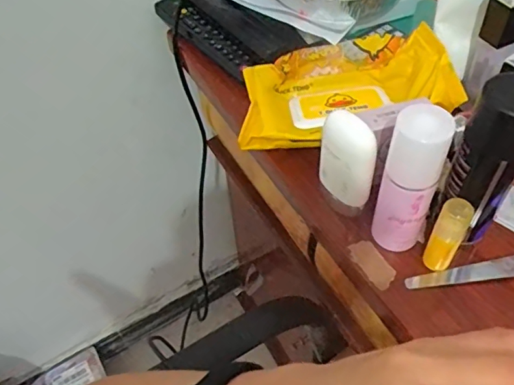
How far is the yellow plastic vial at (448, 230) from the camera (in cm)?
35.7
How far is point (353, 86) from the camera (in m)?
0.446
